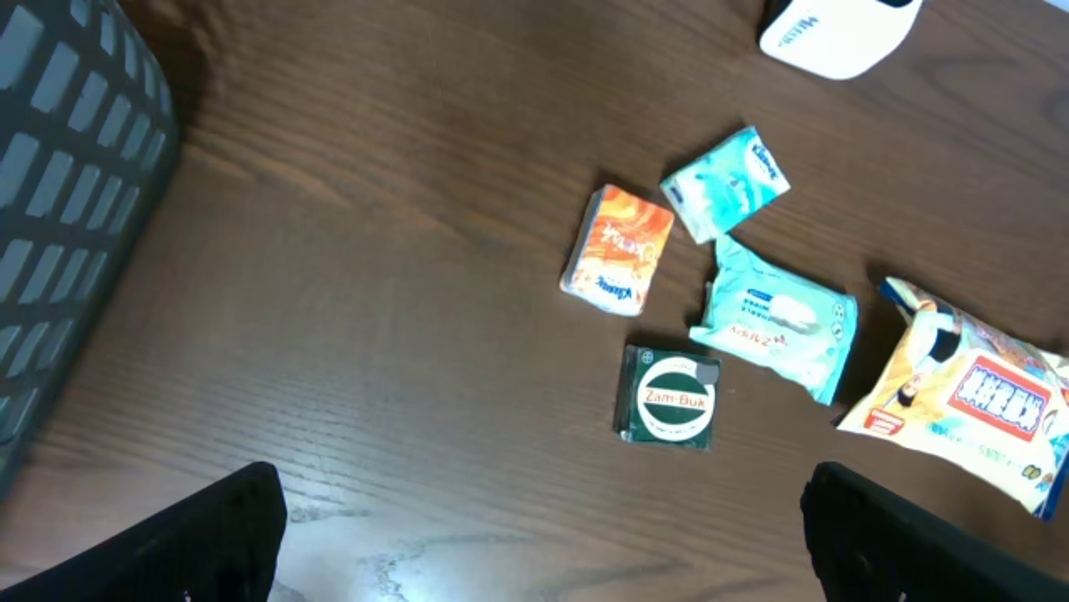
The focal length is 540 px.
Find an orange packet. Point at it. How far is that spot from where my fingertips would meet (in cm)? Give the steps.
Where the fingertips would meet: pixel (533, 494), depth ≈ 9.5 cm
Orange packet: pixel (618, 248), depth ≈ 35.1 cm
Ahead = object depth − fingertip depth = 35.1 − 9.5 = 25.6 cm
Right of the fingertips ≈ 5.2 cm
Down from the fingertips ≈ -6.9 cm
Straight-line distance = √(ahead² + right² + down²) = √(25.6² + 5.2² + (-6.9)²) = 27.0 cm
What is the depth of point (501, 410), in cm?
36.0
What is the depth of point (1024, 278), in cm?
46.3
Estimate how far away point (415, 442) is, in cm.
34.7
